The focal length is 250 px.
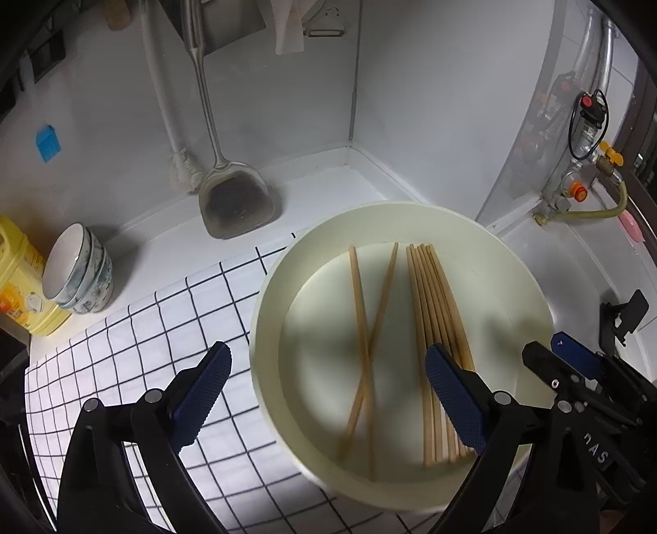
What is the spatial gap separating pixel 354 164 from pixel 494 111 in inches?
10.80

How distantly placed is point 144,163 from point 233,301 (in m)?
0.229

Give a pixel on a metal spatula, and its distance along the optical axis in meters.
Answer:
[236,205], 0.287 meters

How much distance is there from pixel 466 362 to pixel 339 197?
0.951 ft

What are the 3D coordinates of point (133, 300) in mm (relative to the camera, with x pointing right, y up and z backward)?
(-270, -36, -270)

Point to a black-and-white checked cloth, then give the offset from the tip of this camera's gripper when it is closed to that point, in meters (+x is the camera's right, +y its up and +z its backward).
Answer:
[143, 327], offset (-0.224, -0.030, -0.109)

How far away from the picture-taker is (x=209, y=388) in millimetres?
84

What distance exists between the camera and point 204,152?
0.287 metres

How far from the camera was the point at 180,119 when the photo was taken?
0.232 metres

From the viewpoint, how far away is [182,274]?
296mm

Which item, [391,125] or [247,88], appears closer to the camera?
[247,88]

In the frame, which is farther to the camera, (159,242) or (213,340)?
(159,242)

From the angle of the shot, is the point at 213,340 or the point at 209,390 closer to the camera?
the point at 209,390

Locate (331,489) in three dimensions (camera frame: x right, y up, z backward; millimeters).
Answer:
(2, -135, -115)

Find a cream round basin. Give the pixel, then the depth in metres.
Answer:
(262, 295), 0.190 metres

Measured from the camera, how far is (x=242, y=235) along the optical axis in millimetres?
331

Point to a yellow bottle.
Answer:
(20, 279)

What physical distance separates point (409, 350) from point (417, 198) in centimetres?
21.1

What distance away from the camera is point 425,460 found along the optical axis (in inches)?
6.53

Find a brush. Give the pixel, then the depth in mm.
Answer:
[184,169], 277 mm

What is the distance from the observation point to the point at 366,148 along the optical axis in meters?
0.383

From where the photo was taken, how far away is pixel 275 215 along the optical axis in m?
0.354
